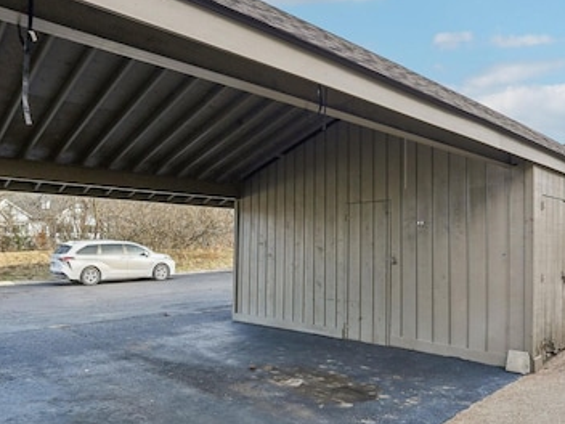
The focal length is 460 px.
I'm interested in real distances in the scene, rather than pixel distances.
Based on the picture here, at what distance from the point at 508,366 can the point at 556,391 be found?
0.76 metres

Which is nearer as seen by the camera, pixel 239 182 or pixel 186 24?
pixel 186 24

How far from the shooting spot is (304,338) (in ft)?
22.2

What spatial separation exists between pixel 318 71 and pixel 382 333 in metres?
4.33

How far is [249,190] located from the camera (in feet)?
27.1

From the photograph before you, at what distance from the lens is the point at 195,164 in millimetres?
6918

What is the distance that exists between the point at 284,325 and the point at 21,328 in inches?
171

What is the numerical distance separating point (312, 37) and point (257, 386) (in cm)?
312

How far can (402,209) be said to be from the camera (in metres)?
6.25

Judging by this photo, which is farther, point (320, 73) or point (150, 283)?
point (150, 283)

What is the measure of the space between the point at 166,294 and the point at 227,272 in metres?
6.09

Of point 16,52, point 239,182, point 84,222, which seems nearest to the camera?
point 16,52

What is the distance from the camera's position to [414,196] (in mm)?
6162

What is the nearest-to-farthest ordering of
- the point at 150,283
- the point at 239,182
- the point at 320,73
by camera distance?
the point at 320,73 → the point at 239,182 → the point at 150,283

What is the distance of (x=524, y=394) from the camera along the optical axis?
421 cm

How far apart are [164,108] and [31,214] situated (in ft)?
46.4

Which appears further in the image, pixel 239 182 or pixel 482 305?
pixel 239 182

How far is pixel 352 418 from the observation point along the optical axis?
3.52 meters

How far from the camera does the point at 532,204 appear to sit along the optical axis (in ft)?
17.1

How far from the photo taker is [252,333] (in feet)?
23.3

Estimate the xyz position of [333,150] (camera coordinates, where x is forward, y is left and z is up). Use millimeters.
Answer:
(7104, -740, 909)

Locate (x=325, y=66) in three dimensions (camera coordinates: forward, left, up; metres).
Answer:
(3.00, -0.26, 0.90)

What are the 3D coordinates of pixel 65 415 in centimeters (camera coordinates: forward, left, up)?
(344, 177, -165)
